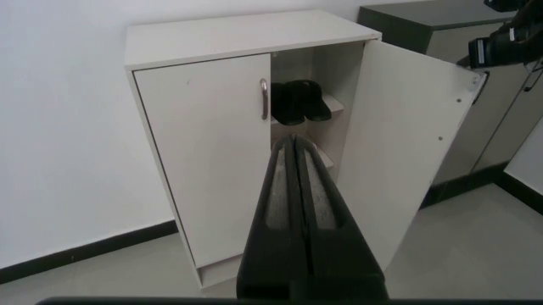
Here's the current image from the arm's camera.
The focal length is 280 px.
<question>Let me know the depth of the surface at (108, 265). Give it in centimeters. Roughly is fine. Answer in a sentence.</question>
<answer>The surface at (108, 265) sits 97 centimeters from the camera.</answer>
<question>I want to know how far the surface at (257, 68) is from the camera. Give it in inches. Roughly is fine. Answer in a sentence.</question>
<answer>The depth of the surface at (257, 68) is 20 inches.</answer>
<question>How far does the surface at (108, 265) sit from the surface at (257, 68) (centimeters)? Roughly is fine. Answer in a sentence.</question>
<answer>The real-world distance between the surface at (257, 68) and the surface at (108, 265) is approximately 90 centimeters.</answer>
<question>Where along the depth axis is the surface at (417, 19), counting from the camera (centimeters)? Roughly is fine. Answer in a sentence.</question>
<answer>Measured from the camera, the surface at (417, 19) is 68 centimeters away.</answer>
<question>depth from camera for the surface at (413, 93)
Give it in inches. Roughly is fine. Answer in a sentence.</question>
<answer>The surface at (413, 93) appears at a camera distance of 22 inches.</answer>
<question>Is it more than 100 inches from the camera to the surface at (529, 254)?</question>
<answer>nope</answer>
